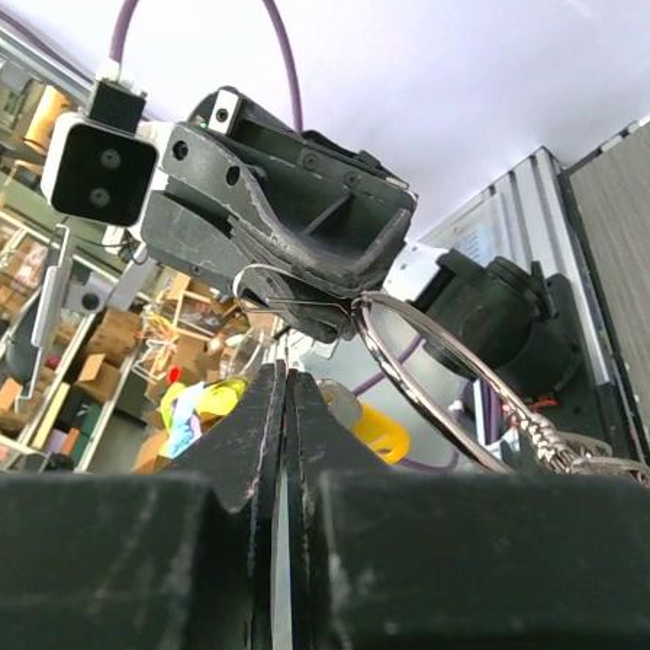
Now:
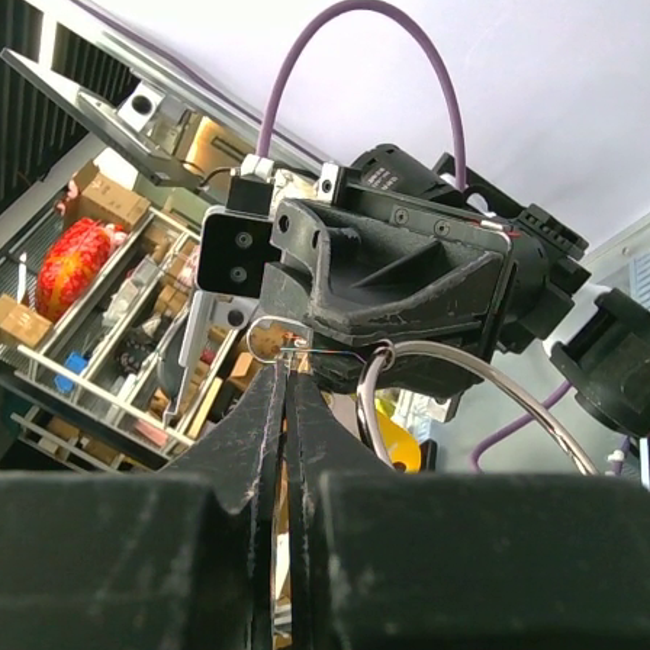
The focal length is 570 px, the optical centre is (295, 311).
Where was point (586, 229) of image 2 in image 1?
[424, 212]
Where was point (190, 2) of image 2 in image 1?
out of view
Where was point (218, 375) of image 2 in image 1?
[64, 379]
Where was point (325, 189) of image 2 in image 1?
moved
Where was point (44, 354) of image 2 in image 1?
out of view
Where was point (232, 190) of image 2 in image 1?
moved
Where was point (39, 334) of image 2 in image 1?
out of view
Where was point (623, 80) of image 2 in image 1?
[451, 76]
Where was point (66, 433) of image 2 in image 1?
out of view
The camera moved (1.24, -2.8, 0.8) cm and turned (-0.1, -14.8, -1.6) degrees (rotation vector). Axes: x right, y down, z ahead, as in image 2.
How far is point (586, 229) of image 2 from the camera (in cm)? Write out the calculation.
Same point in image 1: (424, 212)
Lens distortion: small
With the camera's turn undone = (424, 212) rotated by (0.1, 14.8, 1.6) degrees = (596, 207)
Disparity in y = 207 - 229 = -22 px
Pixels from centre = 207 - 311 = -104 px
Depth = (focal length * move down - pixels from centre * move ahead) / disparity = (570 * (-2.8) - (-104) * 0.8) / (-22) = (-1596 - (-83.2)) / (-22) = -1512.8 / (-22) = 68.8 cm
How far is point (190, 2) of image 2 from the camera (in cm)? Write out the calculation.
Same point in image 1: out of view, so can't triangulate
Estimated depth ~ 62.4 cm
